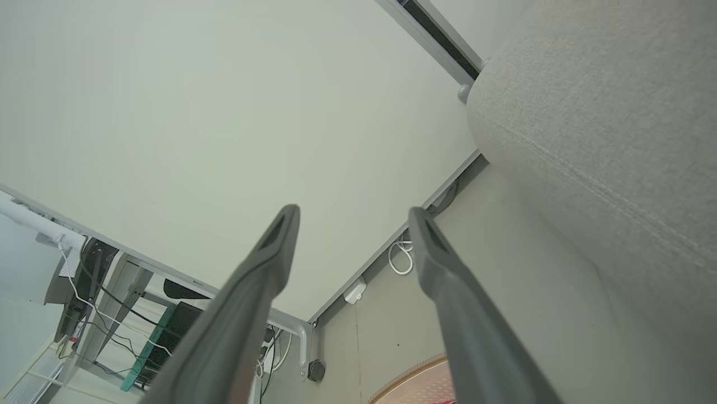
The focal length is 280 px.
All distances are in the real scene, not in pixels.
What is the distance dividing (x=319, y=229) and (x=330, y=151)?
25.4cm

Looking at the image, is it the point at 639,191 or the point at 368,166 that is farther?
the point at 368,166

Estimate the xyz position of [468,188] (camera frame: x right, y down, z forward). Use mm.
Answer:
(342, -31, 834)

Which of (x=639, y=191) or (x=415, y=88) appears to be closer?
(x=639, y=191)

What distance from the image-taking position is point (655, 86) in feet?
0.58

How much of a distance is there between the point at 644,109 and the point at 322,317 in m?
1.16

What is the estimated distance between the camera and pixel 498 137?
1.124 ft

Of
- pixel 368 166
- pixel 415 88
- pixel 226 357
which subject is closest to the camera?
pixel 226 357

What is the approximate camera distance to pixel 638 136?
178 mm

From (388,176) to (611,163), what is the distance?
606mm

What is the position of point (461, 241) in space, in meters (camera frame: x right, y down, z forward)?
(0.287, 0.118, 0.740)

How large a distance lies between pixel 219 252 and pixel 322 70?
2.060 ft

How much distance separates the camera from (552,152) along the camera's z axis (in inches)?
9.81

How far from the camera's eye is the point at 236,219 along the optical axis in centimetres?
80.7

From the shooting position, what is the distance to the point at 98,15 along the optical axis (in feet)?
1.77

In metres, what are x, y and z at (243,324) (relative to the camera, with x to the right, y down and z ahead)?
(-0.027, 0.030, 0.064)

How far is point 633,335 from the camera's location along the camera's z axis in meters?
0.37

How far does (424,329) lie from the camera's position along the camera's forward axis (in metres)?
0.69

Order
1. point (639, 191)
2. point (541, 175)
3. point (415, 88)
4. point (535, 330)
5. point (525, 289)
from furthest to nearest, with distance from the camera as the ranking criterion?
1. point (415, 88)
2. point (525, 289)
3. point (535, 330)
4. point (541, 175)
5. point (639, 191)

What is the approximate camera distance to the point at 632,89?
191 millimetres

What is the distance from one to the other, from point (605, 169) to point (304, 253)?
2.641 ft

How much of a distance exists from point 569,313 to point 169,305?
224.1 cm

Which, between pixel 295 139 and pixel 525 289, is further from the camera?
pixel 295 139
